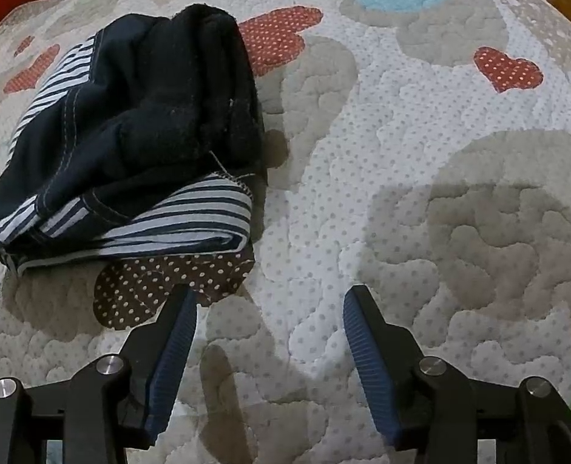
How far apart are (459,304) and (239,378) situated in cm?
8.3

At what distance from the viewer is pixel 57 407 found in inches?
2.49

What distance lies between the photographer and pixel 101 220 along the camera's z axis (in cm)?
14.3

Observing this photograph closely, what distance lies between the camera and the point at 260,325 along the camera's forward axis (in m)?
0.14

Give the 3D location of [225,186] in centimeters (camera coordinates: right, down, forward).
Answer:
(-2.5, -1.9, 15.3)

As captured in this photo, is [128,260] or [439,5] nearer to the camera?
[128,260]

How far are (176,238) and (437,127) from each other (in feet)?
0.43

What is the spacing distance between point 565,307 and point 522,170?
0.07 metres

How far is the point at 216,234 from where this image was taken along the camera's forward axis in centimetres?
14.7

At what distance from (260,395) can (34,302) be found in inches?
5.31

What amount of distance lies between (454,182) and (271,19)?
0.19 metres

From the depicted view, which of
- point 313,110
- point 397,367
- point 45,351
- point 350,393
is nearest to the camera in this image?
point 397,367

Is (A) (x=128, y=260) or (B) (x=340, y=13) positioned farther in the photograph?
(B) (x=340, y=13)

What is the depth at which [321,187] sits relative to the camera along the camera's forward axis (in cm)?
16.3

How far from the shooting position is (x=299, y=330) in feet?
0.43

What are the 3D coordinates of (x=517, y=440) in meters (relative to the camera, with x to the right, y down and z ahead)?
(0.048, 0.044, 0.057)

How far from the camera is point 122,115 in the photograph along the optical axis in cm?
14.3

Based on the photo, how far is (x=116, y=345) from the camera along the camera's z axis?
14.2 cm

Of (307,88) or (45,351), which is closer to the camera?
(45,351)

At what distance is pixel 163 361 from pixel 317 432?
6.2 cm

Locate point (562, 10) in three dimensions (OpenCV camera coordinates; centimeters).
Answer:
(121.2, -89.5, 105.0)

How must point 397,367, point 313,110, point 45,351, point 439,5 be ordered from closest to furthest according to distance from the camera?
point 397,367 → point 45,351 → point 313,110 → point 439,5

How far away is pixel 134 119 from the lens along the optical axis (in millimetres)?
136
